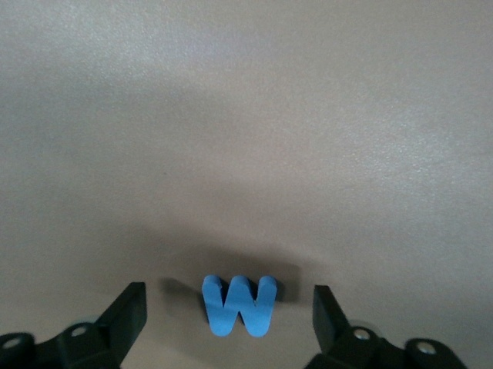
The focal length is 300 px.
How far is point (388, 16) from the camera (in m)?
0.14
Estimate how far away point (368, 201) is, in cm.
15.1
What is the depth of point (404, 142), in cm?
14.5
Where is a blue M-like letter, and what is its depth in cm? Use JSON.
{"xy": [256, 311], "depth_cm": 15.5}
